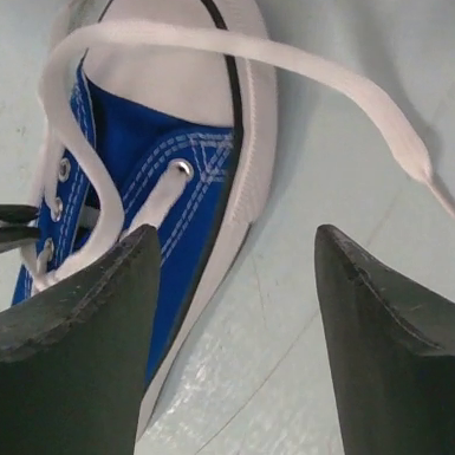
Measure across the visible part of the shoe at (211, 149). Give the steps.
Real span ≈ 16.1 cm
Opposite edges: (17, 286), (334, 64)
Span in pixels = √((334 − 17)² + (286 − 64)²) = 387 px
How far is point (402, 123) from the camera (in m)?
0.192
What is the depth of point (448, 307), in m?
0.085
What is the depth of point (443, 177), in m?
0.189
